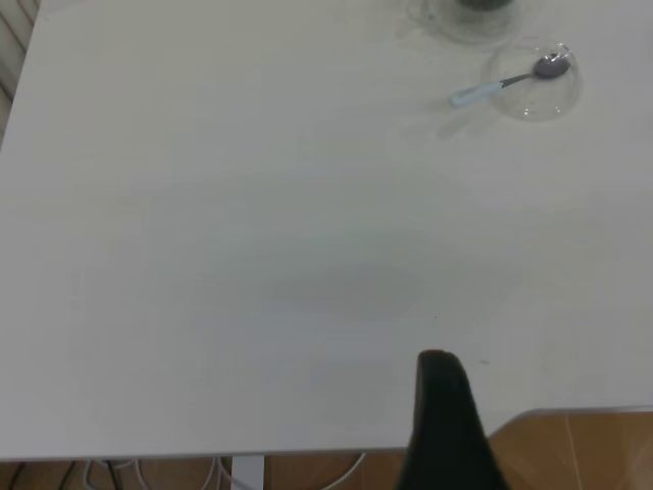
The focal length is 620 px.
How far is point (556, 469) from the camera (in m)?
0.988
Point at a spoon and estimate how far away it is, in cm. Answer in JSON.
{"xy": [554, 65], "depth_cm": 58.6}
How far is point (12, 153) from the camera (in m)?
0.562
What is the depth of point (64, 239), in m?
0.523
